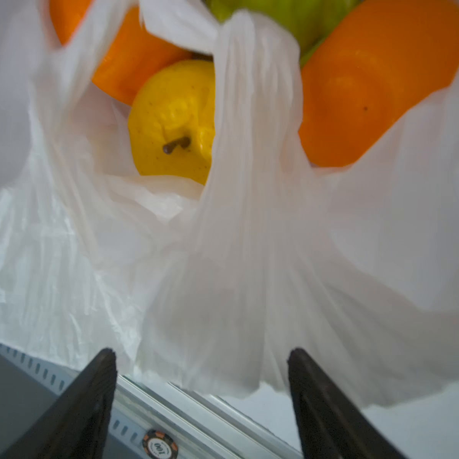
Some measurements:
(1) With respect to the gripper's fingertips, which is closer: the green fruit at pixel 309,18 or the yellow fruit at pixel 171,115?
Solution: the yellow fruit
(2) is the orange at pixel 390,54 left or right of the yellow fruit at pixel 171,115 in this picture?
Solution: right
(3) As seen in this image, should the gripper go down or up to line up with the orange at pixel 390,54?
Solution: up
